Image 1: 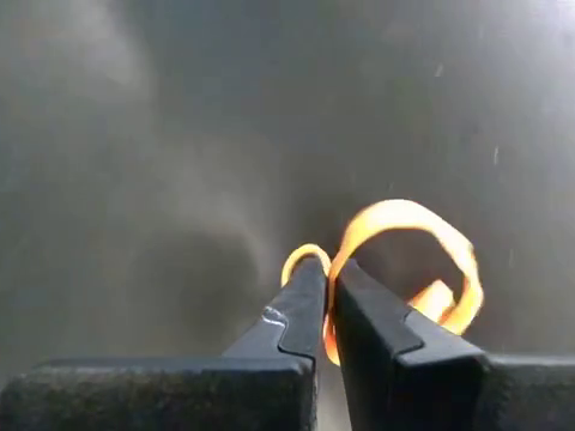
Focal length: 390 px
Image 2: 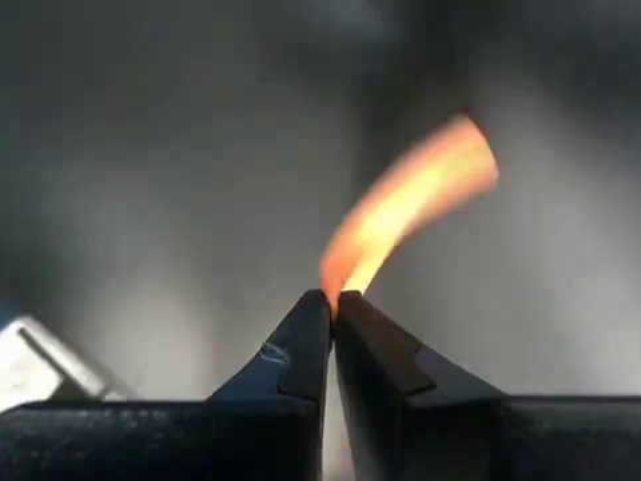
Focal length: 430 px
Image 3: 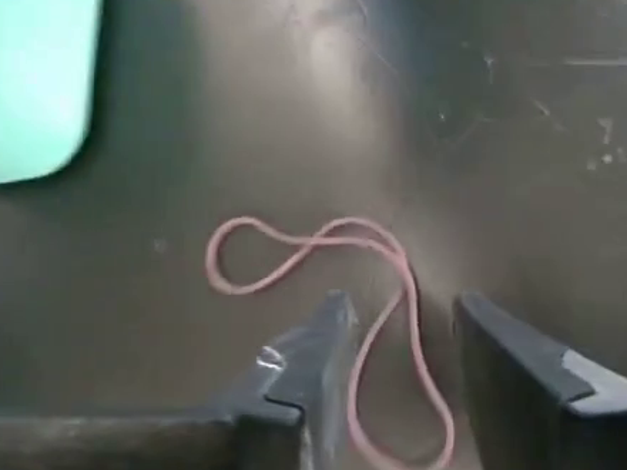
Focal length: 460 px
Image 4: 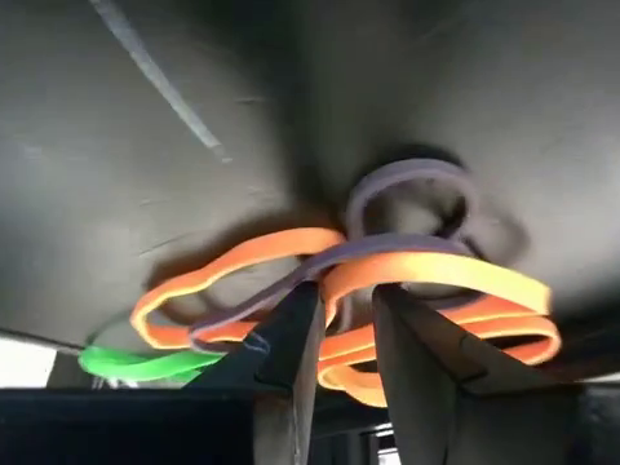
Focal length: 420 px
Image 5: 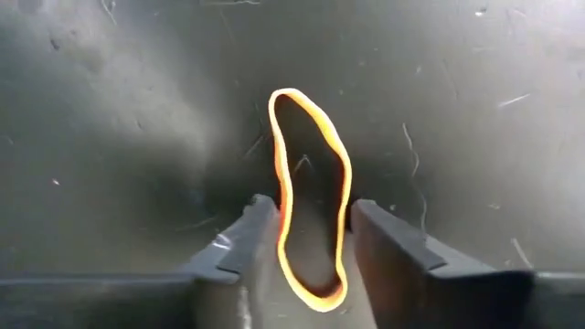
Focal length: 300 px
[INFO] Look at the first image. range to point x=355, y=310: 0.077 meters
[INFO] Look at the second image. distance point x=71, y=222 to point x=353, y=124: 0.124 meters
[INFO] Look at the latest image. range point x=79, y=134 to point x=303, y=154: 0.078 meters
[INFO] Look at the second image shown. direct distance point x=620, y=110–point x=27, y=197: 0.201 meters
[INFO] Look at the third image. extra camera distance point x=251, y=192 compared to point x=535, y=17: 0.033 meters
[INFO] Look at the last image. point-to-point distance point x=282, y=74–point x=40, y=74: 0.082 meters
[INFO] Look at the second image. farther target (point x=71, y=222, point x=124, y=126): Point x=71, y=222
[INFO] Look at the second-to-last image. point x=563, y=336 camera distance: 0.148 meters
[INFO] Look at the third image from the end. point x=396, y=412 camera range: 0.145 meters
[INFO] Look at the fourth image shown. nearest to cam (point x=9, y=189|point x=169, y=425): Point x=169, y=425
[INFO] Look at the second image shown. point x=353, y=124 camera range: 0.122 meters
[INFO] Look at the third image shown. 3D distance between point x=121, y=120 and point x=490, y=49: 0.162 meters
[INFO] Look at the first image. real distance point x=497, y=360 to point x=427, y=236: 0.109 meters
